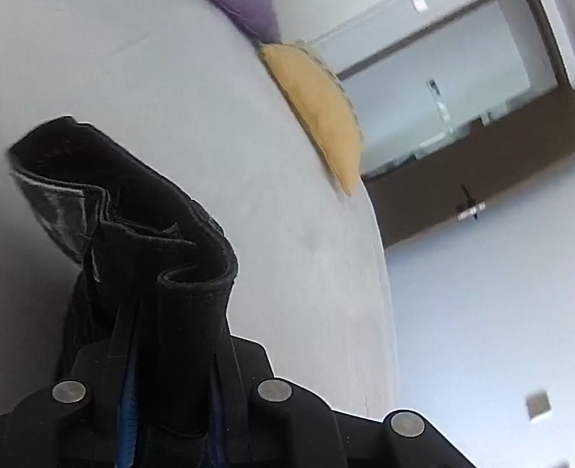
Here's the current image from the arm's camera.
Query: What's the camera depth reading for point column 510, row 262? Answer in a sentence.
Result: The distance from the camera to point column 510, row 262 comes out to 2.26 m.
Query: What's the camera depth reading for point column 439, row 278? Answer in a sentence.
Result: The distance from the camera to point column 439, row 278 comes out to 2.53 m.
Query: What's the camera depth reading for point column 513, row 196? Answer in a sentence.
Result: The distance from the camera to point column 513, row 196 comes out to 2.58 m.
